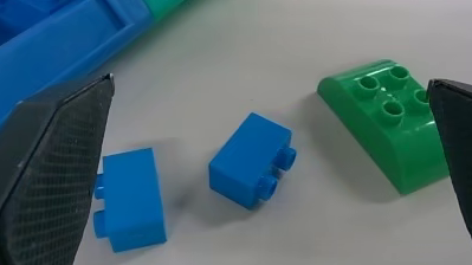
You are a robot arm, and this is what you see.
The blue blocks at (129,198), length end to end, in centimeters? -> It measures roughly 3.5 centimeters.
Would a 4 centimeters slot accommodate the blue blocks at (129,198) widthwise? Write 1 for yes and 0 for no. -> 1
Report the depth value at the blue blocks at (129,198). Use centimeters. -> The camera is 16.3 centimeters from the blue blocks at (129,198).
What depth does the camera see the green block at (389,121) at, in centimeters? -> I'd estimate 18.6 centimeters.
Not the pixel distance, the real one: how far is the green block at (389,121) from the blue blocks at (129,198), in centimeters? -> 10.4 centimeters
